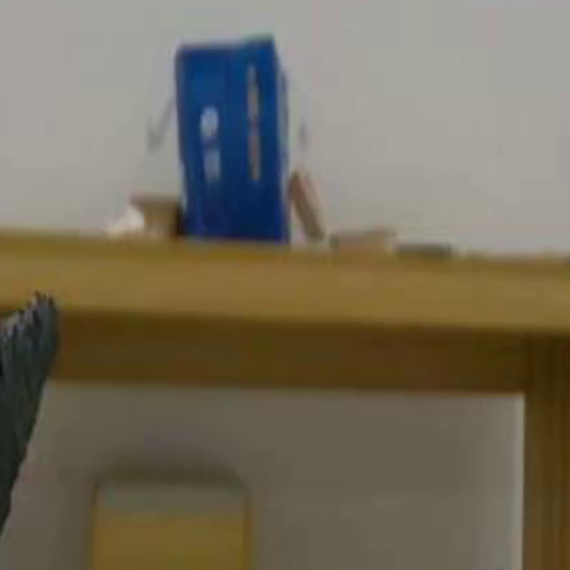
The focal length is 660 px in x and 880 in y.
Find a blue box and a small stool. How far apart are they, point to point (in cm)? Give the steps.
Blue box: pixel (231, 159), depth ≈ 133.4 cm
Small stool: pixel (170, 546), depth ≈ 137.4 cm
Difference across the image ≈ 60.8 cm
Depth difference = 137.4 − 133.4 = 4.0 cm
Straight-line distance = √(difference across the image² + depth difference²) = √(60.8² + 4.0²) = 60.9 cm
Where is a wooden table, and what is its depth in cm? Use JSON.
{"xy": [260, 280], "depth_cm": 126.2}
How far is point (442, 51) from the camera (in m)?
1.778
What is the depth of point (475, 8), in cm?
179.1
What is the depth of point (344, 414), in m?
1.720
